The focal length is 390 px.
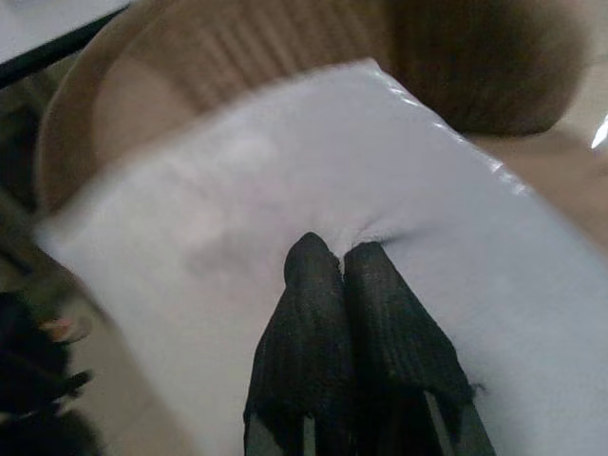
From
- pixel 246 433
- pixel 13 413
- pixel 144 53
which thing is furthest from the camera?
pixel 13 413

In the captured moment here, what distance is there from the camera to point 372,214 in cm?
11.4

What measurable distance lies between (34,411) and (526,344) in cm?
111.6

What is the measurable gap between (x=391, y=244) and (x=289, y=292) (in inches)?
1.78

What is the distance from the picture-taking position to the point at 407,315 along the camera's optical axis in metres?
0.07

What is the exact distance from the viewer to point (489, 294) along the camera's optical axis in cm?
10.3

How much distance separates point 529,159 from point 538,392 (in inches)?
30.33

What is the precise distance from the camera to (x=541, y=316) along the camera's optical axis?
0.10 metres

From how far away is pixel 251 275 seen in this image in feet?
0.38

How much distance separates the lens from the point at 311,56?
692mm

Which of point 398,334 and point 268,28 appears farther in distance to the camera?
point 268,28

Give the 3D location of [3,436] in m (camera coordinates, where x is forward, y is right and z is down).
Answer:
(0.795, -0.629, 0.425)

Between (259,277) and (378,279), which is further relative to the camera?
(259,277)

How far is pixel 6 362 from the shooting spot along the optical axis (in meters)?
0.90

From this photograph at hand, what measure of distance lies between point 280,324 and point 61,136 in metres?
0.54

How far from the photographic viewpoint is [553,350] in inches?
3.67

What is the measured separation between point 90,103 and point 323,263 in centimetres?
55.4

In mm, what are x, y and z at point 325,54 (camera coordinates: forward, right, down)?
(700, 29, -317)

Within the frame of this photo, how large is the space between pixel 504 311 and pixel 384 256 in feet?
0.14

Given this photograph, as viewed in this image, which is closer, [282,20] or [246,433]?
[246,433]

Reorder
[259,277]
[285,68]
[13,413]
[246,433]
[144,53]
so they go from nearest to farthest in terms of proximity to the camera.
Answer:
[246,433]
[259,277]
[144,53]
[285,68]
[13,413]

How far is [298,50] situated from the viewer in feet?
2.24

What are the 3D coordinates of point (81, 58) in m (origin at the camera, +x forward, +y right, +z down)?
(0.558, -0.332, -0.249)
